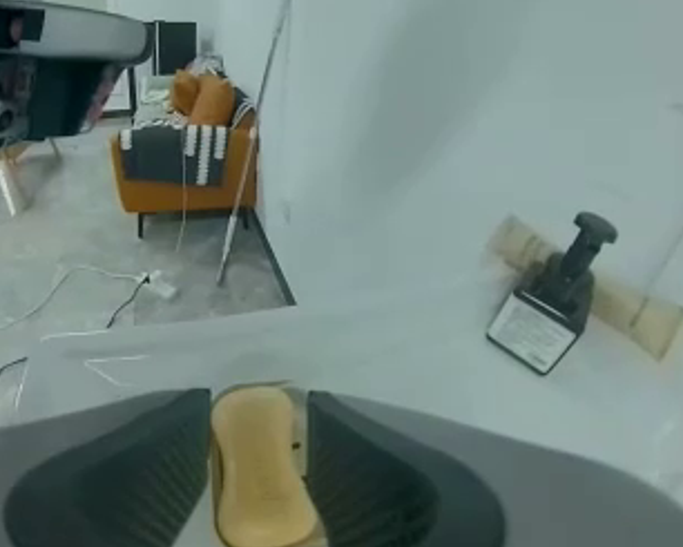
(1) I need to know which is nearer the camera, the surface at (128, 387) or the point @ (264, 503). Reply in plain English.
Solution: The point @ (264, 503) is in front.
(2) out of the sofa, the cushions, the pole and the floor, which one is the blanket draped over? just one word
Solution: sofa
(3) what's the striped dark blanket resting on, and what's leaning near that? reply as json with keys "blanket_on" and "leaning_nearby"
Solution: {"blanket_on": "orange sofa", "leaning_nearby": "long thin pole"}
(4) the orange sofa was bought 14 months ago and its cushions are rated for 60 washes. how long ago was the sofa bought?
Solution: 14 months ago
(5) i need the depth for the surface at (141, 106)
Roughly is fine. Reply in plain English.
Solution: About 2.09 meters from the camera.
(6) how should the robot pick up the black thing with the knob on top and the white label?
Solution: grip it by the upright stem just below the knob and lift it straight up.
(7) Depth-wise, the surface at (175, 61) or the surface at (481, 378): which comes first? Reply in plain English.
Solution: That would be the surface at (481, 378).
